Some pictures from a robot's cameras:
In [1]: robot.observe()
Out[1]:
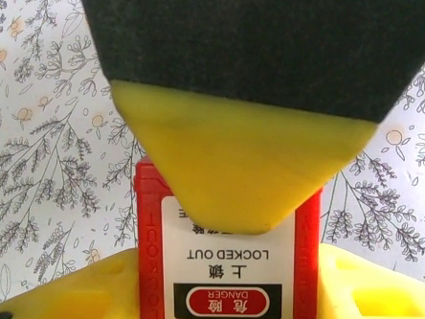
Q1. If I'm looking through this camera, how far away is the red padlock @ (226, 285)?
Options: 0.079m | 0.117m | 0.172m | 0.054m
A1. 0.079m

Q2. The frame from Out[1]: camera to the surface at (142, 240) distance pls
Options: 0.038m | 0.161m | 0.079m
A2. 0.079m

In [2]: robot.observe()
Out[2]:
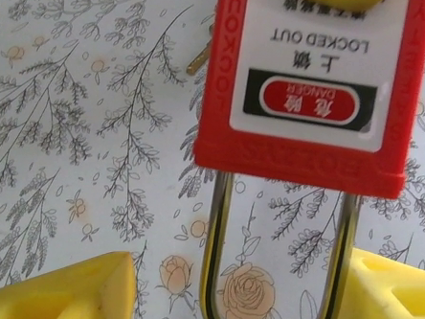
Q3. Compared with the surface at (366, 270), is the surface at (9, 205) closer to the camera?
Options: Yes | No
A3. No

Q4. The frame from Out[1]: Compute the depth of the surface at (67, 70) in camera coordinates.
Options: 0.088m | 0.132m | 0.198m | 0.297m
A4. 0.297m

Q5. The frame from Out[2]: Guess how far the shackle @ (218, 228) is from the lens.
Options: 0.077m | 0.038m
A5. 0.077m

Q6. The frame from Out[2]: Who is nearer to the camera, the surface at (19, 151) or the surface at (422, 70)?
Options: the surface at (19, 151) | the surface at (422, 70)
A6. the surface at (422, 70)

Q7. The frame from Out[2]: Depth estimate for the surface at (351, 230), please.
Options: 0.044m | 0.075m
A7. 0.075m

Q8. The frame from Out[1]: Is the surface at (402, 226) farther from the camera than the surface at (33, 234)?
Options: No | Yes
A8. No

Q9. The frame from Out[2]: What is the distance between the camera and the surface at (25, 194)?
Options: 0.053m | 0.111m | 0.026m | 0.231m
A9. 0.231m

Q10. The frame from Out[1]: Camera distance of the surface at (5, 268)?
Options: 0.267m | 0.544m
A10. 0.267m

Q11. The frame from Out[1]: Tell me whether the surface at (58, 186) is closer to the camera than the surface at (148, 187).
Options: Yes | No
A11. No

